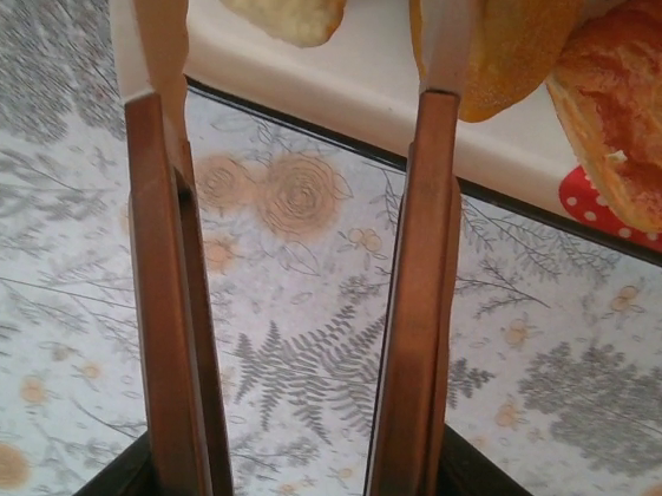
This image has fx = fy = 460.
Left of the end effector or right of it, where's the orange bun at (515, 39)?
right
where's the croissant at (615, 108) from the tool tip, lateral vertical and depth
Measure in centimetres. Leave out the unit. Positive means right and down and forward.
(14.2, -4.8, 14.1)
Along the gripper's forward direction, how far do the fingertips have left to the orange bun at (515, 39)? Measure in centimetres. Leave out the unit.
13.2
